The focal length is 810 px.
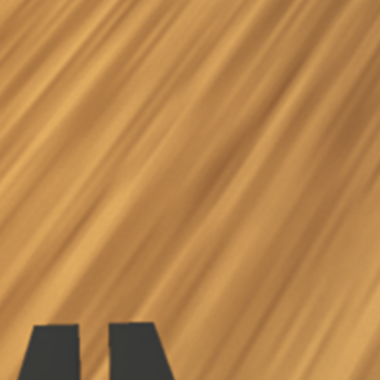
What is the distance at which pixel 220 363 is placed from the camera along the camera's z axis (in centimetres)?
15.2

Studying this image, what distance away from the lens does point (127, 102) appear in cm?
17.9

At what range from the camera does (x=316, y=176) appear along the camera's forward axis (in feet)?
0.57

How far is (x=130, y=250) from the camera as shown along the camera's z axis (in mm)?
162

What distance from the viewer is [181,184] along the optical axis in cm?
17.0

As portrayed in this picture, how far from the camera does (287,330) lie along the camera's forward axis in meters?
0.16
